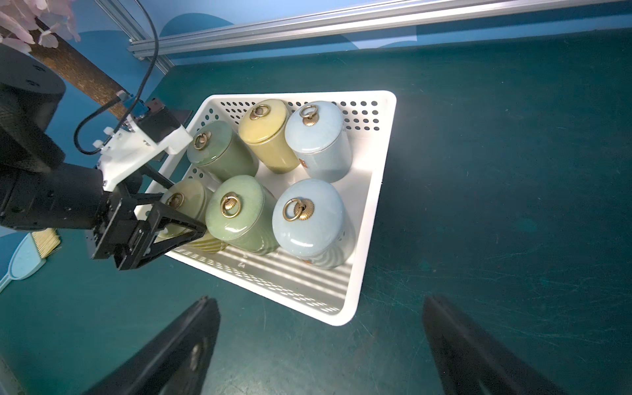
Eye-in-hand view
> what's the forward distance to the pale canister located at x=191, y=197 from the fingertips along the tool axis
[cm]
About 19.7 centimetres
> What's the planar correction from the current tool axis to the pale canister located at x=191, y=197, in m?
Left: 0.169 metres, down: 0.054 metres
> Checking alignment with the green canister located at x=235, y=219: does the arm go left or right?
Left
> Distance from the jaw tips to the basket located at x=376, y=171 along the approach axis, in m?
About 0.167 metres
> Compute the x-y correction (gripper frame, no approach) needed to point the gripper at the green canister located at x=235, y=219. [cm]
Left: 9.6 centimetres, down: 5.8 centimetres
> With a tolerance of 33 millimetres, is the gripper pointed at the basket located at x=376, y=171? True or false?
False
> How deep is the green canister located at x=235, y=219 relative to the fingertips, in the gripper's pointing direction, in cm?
About 15.4 centimetres
